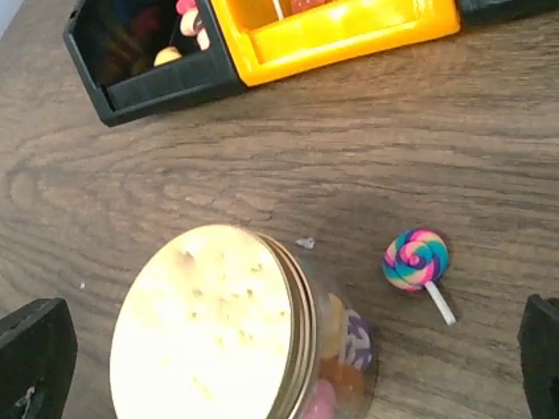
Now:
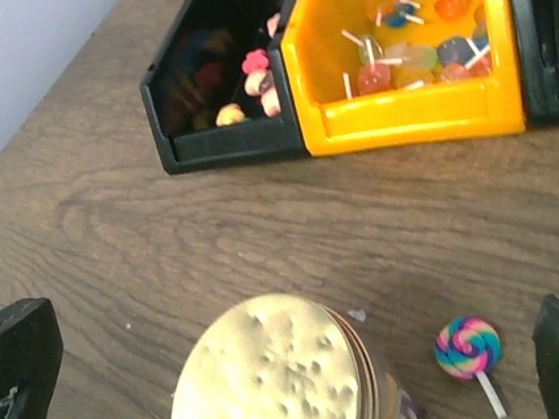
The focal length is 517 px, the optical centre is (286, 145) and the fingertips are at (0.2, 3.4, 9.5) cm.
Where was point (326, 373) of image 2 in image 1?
[259, 299]
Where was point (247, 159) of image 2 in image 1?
[184, 99]
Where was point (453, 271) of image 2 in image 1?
[399, 186]
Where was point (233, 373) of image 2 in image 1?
[168, 311]
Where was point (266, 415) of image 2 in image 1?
[202, 348]
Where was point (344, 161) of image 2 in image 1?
[284, 90]
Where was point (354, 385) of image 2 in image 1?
[287, 306]
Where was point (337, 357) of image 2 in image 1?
[270, 281]
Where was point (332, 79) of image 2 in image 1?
[262, 5]
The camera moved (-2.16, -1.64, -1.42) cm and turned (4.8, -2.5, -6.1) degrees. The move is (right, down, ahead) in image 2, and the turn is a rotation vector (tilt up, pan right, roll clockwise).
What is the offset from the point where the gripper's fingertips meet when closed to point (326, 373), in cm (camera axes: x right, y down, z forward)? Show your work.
Same point in image 1: (259, 299)
Lens distortion: small
Without the rotation = (259, 299) rotated by (-4.8, 2.5, 6.1) degrees = (262, 344)
Parallax in x = 262 - 326 = -64 px
Pixels from centre = 262 - 286 = -24 px
Depth = (focal length * move right - pixels from centre * move ahead) / parallax = (517 * (-2.16) - (-24) * (-1.42)) / (-64) = (-1116.72 - 34.08) / (-64) = -1150.8 / (-64) = 18.0 cm
Right of the camera = (x - centre x) * depth / focal length = (326 - 286) * 18.0 / 517 = 1.4 cm
Down from the camera = (y - centre y) * depth / focal length = (373 - 145) * 18.0 / 517 = 7.9 cm
Offset = (right, down, depth) - fingertips = (1.4, 7.9, 18.0) - (0.2, 3.4, 9.5) = (1.2, 4.5, 8.5) cm
Between the fingers? no
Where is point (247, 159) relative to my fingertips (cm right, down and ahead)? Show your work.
Same point in image 1: (184, 99)
Lens distortion: small
Without the rotation = (184, 99) rotated by (-4.8, 2.5, 6.1) degrees = (211, 133)
Parallax in x = 211 - 247 = -36 px
Pixels from centre = 211 - 286 = -75 px
Depth = (focal length * move right - pixels from centre * move ahead) / parallax = (517 * (-2.16) - (-75) * (-1.42)) / (-36) = (-1116.72 - 106.5) / (-36) = -1223.22 / (-36) = 34.0 cm
Right of the camera = (x - centre x) * depth / focal length = (247 - 286) * 34.0 / 517 = -2.6 cm
Down from the camera = (y - centre y) * depth / focal length = (159 - 145) * 34.0 / 517 = 0.9 cm
Offset = (right, down, depth) - fingertips = (-2.6, 0.9, 34.0) - (0.2, 3.4, 9.5) = (-2.8, -2.5, 24.5) cm
Between the fingers? no
